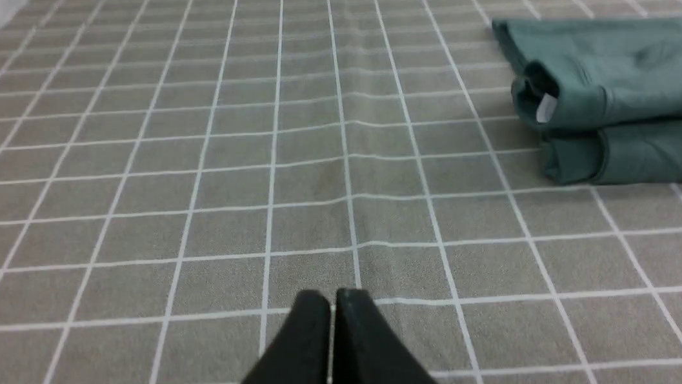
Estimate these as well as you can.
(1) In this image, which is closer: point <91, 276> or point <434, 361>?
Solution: point <434, 361>
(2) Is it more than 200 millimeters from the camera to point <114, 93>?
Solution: Yes.
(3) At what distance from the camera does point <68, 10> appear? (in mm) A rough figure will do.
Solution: 603
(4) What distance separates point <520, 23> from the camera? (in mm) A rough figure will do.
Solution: 513
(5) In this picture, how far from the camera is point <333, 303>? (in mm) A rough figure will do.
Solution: 266
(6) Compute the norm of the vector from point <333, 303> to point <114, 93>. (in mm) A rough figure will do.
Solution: 296
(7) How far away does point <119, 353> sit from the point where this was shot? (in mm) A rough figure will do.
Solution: 271
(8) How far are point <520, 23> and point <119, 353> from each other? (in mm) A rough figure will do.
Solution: 419
